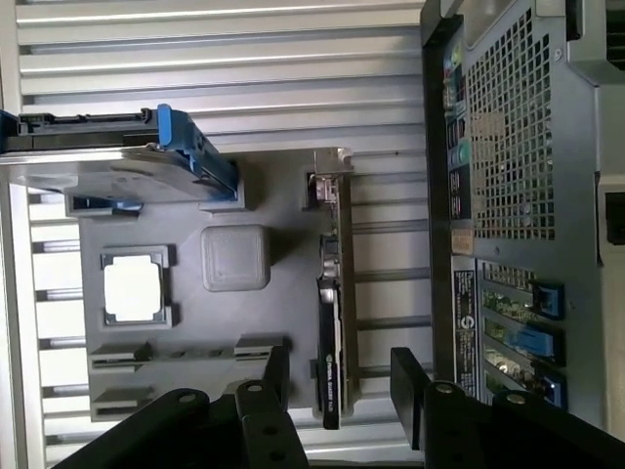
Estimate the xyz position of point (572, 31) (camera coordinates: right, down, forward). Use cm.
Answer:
(10.8, -8.6, 15.7)

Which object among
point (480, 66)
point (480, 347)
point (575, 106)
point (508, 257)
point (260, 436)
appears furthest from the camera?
point (480, 347)

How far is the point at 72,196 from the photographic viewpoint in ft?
0.871

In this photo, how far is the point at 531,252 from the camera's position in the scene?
0.621 feet

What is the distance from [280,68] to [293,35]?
0.029 meters

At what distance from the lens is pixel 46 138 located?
0.156 metres

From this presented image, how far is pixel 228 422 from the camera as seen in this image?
0.093 metres

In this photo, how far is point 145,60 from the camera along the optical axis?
1.024 ft

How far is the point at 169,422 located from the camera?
0.282 ft

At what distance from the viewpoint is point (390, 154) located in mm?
313

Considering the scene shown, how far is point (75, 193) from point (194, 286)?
10.7cm

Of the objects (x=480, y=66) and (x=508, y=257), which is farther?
(x=480, y=66)

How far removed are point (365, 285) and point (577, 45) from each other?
208 millimetres

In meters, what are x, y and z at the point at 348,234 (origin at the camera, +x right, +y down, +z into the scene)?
(0.029, -0.004, 0.309)

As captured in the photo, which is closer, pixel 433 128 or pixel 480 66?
pixel 480 66

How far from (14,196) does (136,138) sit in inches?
9.20

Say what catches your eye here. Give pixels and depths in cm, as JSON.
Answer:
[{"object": "white slatted metal table", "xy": [225, 59], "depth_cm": 31.2}, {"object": "gray holder", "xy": [288, 244], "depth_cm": 30.6}, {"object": "gpu", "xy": [332, 312], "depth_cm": 23.3}, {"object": "computer case", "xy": [518, 147], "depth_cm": 19.8}, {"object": "small square silver chip", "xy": [135, 292], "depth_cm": 28.9}]

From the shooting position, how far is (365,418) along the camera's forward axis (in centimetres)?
31.5
